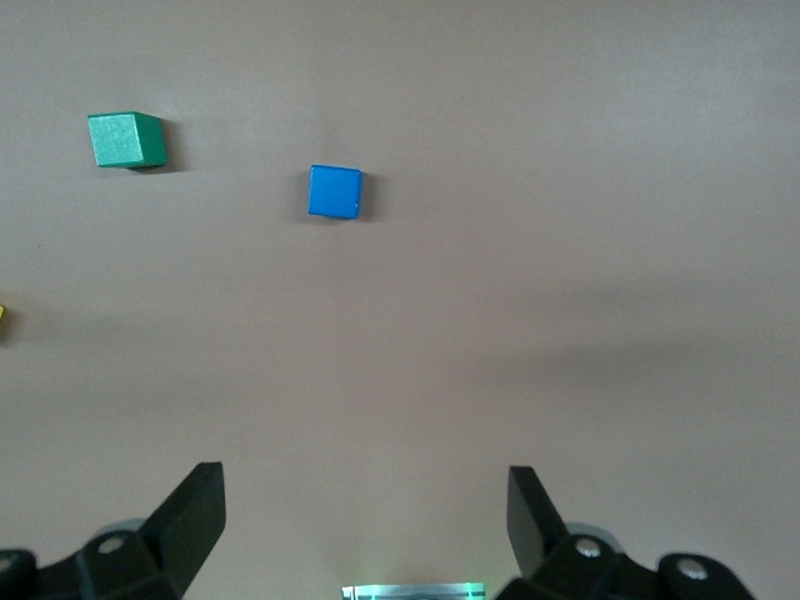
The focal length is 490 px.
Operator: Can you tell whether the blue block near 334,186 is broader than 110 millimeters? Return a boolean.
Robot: false
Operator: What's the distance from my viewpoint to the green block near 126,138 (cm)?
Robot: 47.4 centimeters
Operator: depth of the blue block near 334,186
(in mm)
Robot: 486 millimeters
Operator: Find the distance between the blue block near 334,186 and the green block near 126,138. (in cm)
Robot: 20.9 centimeters
